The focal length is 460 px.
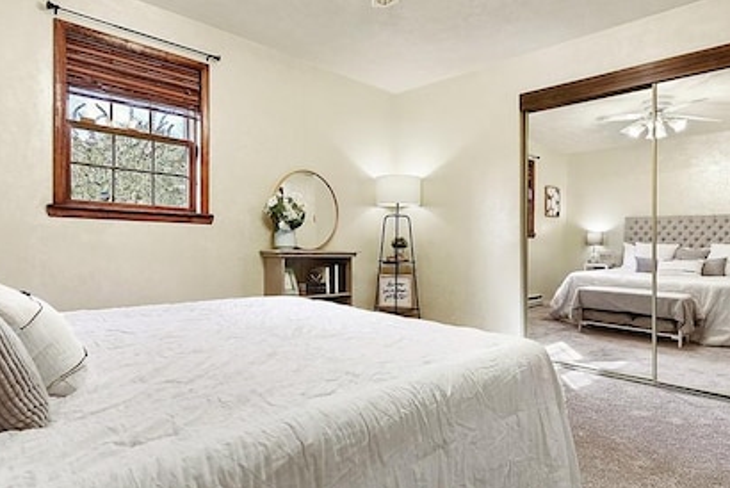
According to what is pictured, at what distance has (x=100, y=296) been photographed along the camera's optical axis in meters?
2.85

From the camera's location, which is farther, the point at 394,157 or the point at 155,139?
the point at 394,157

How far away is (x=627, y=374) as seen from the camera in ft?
11.4

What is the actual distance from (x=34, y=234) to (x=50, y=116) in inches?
27.7

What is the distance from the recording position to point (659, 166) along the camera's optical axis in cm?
339

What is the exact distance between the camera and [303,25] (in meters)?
3.34

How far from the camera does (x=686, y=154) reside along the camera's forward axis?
3291mm

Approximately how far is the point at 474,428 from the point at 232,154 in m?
2.87

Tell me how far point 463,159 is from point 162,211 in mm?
2693

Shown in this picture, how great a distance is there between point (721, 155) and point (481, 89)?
1877mm

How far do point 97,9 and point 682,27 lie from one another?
3850 millimetres

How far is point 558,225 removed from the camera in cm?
390

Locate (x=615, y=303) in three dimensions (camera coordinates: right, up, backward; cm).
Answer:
(191, -46, -363)

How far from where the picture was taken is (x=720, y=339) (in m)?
3.20

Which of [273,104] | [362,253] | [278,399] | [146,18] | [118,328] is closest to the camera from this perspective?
[278,399]

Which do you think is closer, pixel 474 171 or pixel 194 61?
pixel 194 61

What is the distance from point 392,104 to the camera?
16.1 feet

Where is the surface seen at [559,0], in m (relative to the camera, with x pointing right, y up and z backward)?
(1.26, 1.59, -3.04)

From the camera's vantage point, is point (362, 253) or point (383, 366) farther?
point (362, 253)

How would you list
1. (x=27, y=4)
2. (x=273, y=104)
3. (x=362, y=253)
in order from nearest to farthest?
(x=27, y=4), (x=273, y=104), (x=362, y=253)

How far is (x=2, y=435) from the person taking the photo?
836 millimetres

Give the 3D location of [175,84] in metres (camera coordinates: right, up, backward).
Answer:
(-1.35, 1.13, -3.20)

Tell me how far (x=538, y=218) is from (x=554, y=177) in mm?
363
